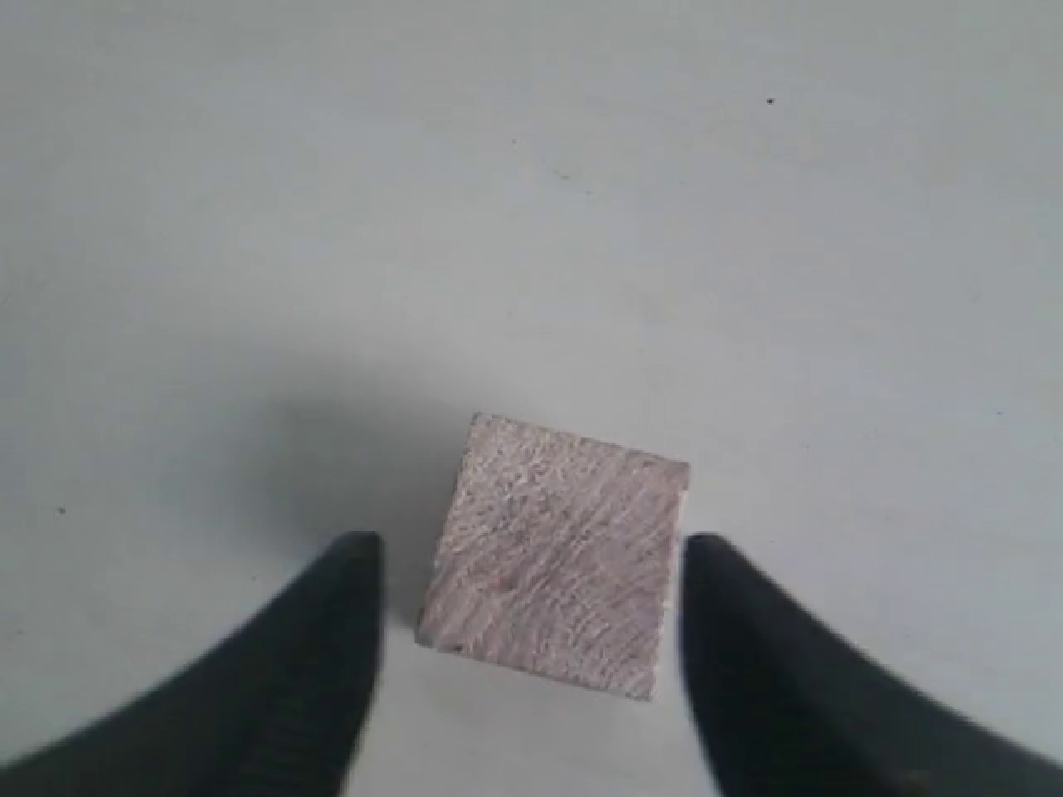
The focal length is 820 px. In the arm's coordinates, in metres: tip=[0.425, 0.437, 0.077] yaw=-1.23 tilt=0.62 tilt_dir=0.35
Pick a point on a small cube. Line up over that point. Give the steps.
Small cube: pixel (555, 555)
Going straight down, the gripper lands at: (522, 583)
Error right in the image ≈ 0.006 m
Error up in the image ≈ 0.005 m
Image right, in the arm's axes = (cos(yaw), sin(yaw)) = (cos(-1.23), sin(-1.23)) = (0.334, -0.942)
Image up, in the arm's axes = (-sin(yaw), cos(yaw)) = (0.942, 0.334)
Move = error right × image right + error up × image up = 0.006 × (0.334, -0.942) + 0.005 × (0.942, 0.334) = (0.007, -0.004) m
Goal = tip + move = (0.425, 0.437) + (0.007, -0.004) = (0.432, 0.433) m
Length of the move = √(0.007² + (-0.004)²) = 0.008 m
Lined up before moving (within 0.02 m)? 0.008 < 0.02, so yes
